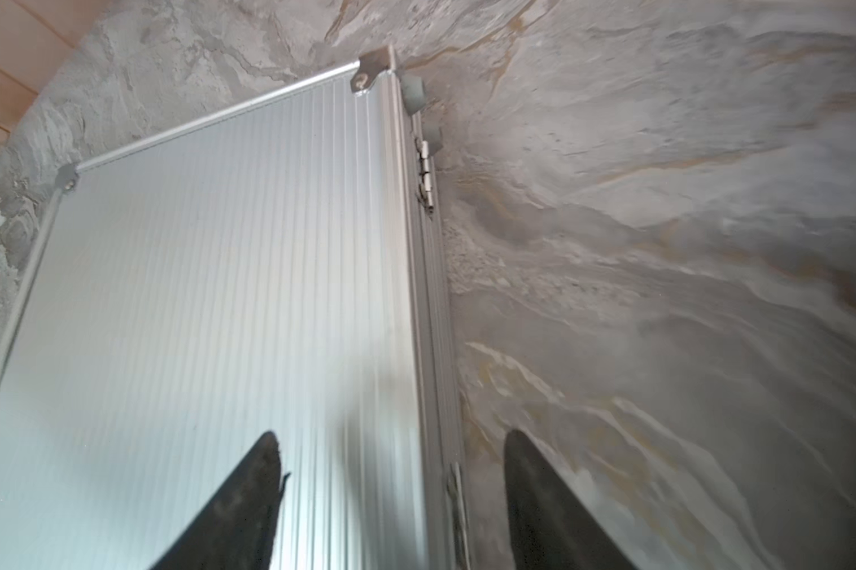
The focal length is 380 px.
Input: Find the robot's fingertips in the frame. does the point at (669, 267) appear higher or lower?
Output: In the frame, the point at (669, 267) appears higher than the robot's fingertips.
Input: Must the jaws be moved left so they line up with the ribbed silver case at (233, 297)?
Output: Yep
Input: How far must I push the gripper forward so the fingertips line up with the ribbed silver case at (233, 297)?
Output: The ribbed silver case at (233, 297): 4.8 cm.
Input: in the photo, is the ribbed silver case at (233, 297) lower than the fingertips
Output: Nope.
